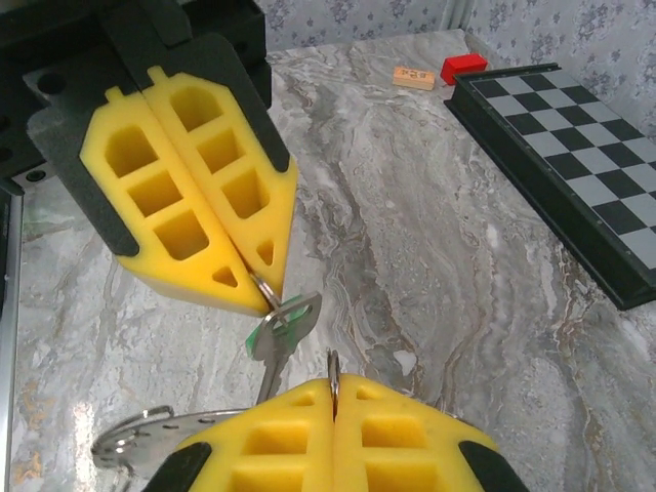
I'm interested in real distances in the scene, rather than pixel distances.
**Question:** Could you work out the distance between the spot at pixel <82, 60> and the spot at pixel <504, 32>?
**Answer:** 30.5 in.

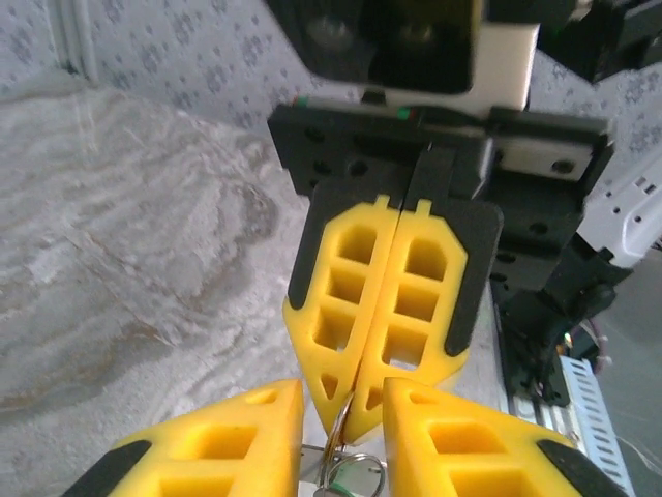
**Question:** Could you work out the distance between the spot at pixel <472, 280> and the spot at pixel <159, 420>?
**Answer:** 12.0 in.

